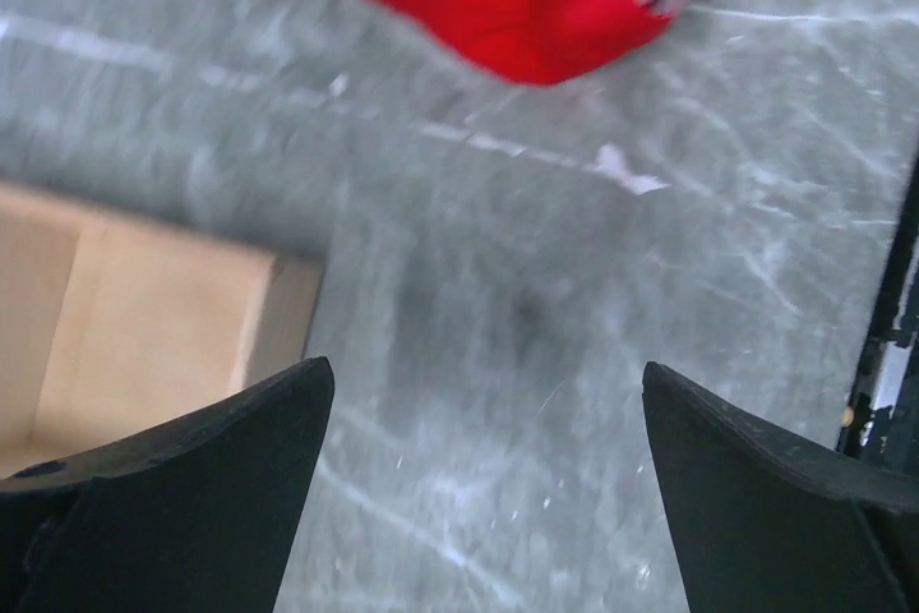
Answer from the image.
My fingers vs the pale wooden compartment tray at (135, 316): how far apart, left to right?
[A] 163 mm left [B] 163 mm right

A

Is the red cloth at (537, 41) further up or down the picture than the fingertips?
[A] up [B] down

A

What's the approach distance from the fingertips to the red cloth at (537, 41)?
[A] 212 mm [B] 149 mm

B

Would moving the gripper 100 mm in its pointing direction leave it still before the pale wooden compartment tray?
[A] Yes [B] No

B

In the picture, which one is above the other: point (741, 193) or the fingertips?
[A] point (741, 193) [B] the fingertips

A

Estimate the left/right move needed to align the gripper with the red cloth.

17 mm right

